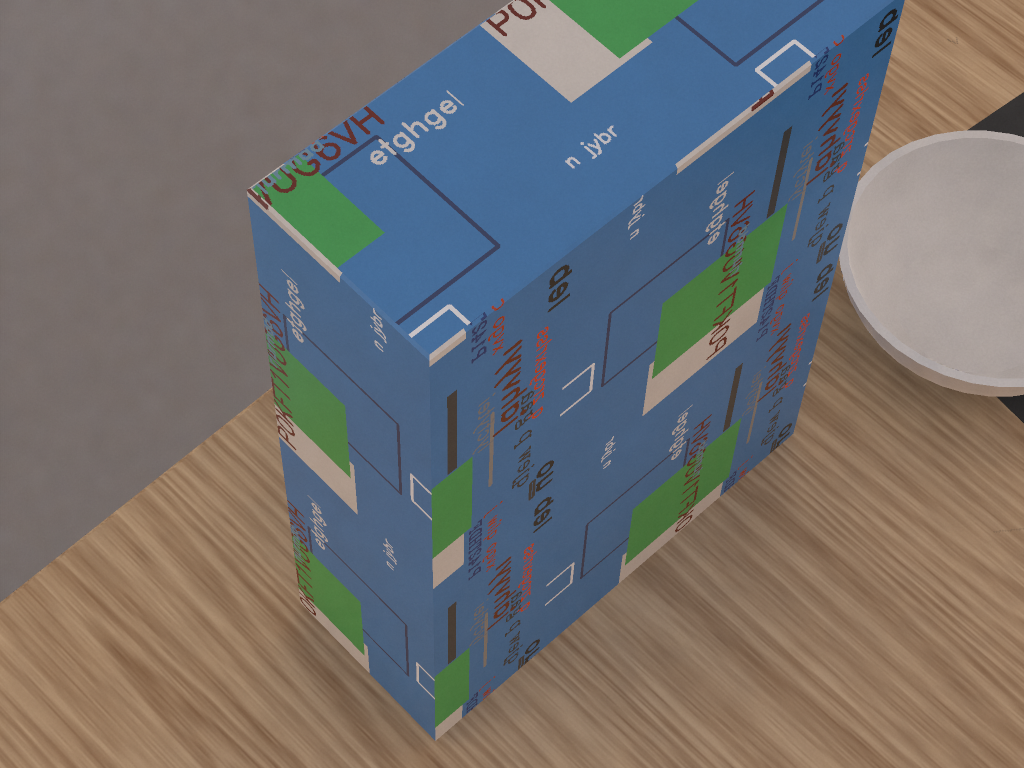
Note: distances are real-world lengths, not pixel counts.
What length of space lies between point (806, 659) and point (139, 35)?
55.7 cm

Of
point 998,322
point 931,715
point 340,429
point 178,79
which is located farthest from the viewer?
point 178,79

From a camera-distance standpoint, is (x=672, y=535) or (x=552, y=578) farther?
(x=672, y=535)

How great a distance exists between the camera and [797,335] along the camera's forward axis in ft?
2.173

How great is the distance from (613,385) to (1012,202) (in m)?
0.233

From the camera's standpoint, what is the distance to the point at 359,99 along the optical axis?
1.304 meters

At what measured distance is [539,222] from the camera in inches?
19.97

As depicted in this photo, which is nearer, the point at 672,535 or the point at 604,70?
the point at 604,70

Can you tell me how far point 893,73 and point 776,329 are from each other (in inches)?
7.61

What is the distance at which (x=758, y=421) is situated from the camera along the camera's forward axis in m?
0.691

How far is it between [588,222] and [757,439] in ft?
0.691

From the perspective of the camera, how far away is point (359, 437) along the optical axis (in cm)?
55.6

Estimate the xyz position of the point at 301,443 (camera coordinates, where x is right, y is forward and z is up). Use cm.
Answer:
(-5.4, 59.5, -1.5)

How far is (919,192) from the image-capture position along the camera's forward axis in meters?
0.755

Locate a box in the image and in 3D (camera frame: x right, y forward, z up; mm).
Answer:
(551, 312), at (9, 520, 16)

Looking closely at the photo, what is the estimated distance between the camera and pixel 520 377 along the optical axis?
0.532 metres

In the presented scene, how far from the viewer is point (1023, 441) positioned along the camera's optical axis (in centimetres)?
72.9

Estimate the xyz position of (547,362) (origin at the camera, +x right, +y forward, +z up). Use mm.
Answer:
(8, 538, 5)
